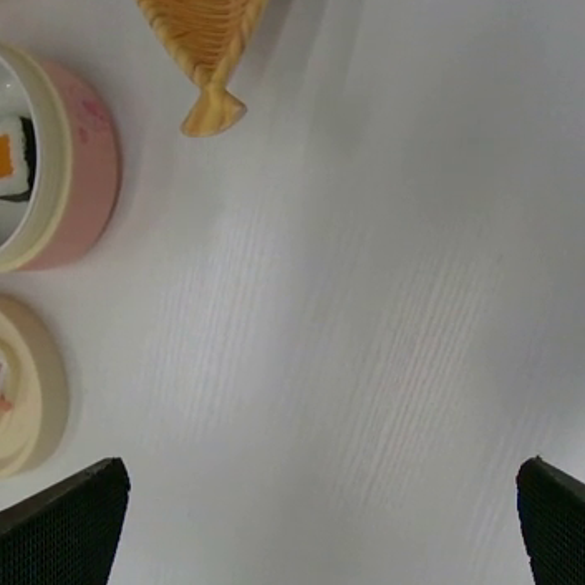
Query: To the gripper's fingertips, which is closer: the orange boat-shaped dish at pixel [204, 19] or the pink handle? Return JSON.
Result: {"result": "orange boat-shaped dish"}
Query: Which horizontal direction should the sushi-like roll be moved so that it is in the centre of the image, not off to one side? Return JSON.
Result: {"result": "right"}
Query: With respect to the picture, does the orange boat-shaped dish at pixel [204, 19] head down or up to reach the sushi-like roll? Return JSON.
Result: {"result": "down"}
